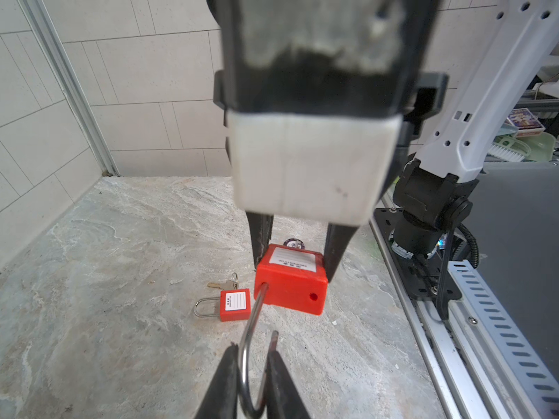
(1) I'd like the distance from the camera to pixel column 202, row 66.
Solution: Roughly 564 mm.
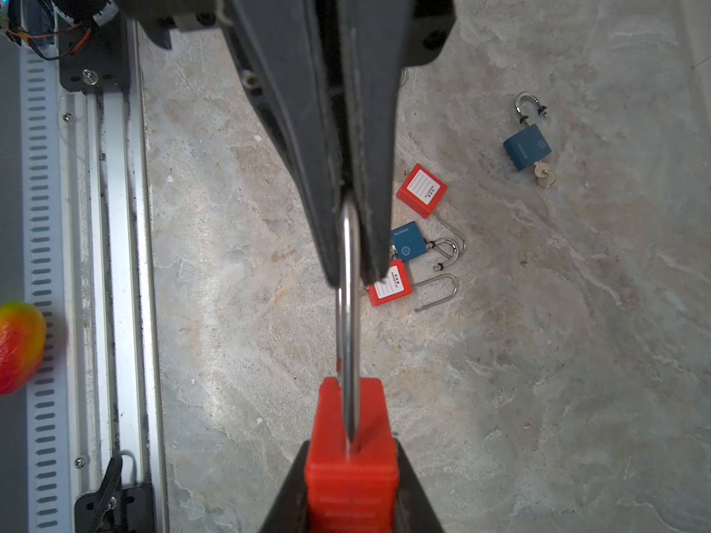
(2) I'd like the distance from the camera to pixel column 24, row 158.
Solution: Roughly 330 mm.
